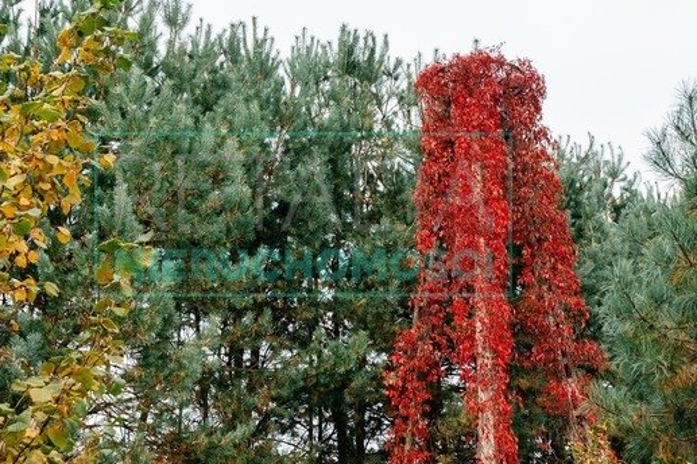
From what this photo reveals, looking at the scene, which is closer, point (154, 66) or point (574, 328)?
point (154, 66)

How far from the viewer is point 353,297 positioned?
11957mm

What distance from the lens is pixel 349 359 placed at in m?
10.6

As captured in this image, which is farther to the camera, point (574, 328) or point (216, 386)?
point (574, 328)

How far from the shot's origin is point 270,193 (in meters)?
11.4

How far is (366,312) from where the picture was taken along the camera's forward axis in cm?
1207

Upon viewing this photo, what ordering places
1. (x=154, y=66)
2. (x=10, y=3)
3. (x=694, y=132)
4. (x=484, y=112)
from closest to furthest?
(x=694, y=132) < (x=10, y=3) < (x=154, y=66) < (x=484, y=112)

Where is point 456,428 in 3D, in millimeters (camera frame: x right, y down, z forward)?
(1420, 2599, 12385)

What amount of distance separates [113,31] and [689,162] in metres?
4.95

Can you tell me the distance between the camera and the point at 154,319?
7957 millimetres

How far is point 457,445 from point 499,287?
9.96 ft

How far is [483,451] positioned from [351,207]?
3536mm

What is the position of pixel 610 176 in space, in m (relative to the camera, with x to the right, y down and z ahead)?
(4.64, -1.00, 16.69)

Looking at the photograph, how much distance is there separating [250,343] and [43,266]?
4.20 meters

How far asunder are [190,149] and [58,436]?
25.0 feet

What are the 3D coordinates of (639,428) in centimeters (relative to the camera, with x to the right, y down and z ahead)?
(217, 146, 703)

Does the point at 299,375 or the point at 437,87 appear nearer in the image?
the point at 299,375

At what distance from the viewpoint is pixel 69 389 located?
2331 mm

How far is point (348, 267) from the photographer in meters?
12.2

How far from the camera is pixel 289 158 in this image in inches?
460

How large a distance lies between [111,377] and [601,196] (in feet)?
47.0

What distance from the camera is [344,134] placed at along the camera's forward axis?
12.3 meters

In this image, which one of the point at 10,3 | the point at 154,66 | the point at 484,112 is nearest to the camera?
the point at 10,3
